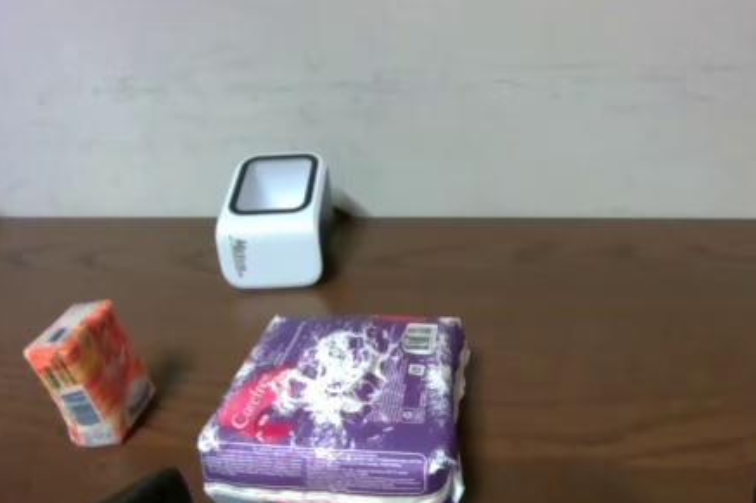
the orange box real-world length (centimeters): 8.0
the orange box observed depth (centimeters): 30.6
